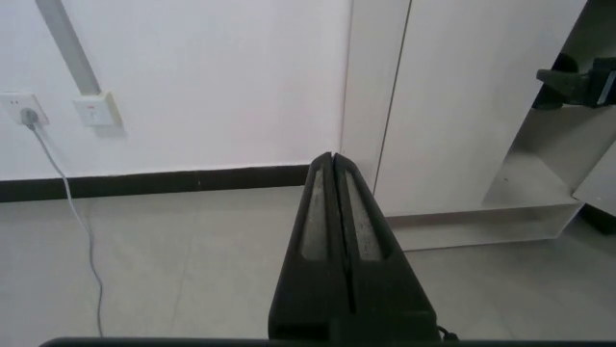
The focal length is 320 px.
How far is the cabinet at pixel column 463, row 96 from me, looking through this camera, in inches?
Its depth is about 18.2 in.
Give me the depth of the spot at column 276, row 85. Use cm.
It's about 68.2 cm away.
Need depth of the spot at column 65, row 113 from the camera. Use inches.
I'd estimate 26.0 in.
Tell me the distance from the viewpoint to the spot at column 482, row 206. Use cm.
Around 65.0 cm.
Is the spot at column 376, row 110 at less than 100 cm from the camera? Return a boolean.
true
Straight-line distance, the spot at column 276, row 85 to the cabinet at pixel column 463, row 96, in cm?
I'd say 37.9 cm.
